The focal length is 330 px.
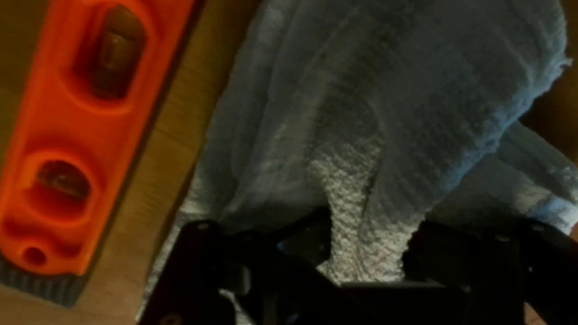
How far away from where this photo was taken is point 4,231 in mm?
133

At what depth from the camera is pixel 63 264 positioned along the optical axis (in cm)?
13.8

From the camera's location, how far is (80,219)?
0.436 ft

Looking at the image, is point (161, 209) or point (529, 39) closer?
point (529, 39)

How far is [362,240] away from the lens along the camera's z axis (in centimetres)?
11.8

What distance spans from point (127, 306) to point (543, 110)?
0.697 ft

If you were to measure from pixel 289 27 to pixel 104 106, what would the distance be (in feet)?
0.239

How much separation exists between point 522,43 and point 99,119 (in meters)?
0.147

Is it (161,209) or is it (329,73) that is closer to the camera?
(329,73)

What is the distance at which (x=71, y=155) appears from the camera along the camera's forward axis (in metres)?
0.126

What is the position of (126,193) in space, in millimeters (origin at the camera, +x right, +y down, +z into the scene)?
(-72, 13, 146)

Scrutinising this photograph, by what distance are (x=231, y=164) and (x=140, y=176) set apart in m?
0.044

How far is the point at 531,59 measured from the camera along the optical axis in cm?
10.4

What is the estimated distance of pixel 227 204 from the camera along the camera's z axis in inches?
5.31

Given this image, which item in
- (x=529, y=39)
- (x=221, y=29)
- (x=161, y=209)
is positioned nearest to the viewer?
(x=529, y=39)

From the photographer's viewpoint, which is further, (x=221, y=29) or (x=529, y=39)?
(x=221, y=29)

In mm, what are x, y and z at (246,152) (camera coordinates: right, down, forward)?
(-17, -5, 128)

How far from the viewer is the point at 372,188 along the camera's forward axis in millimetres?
117

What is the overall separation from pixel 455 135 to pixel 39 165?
5.97 inches

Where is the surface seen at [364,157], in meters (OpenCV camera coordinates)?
(0.026, -0.002, 0.116)

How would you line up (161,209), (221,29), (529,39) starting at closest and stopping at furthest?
(529,39) < (221,29) < (161,209)

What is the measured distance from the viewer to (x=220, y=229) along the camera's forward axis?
0.122 meters

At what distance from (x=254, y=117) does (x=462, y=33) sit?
0.075 meters
